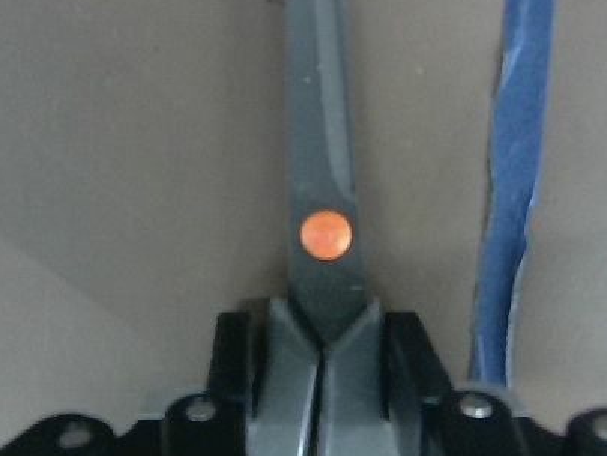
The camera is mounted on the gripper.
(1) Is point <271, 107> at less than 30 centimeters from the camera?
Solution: yes
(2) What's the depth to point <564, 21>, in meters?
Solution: about 0.143 meters
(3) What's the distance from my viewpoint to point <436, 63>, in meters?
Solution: about 0.144 meters
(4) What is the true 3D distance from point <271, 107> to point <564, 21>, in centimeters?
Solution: about 6.3 centimeters
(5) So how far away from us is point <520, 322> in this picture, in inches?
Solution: about 6.2 inches
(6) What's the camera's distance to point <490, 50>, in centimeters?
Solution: about 14.4 centimeters
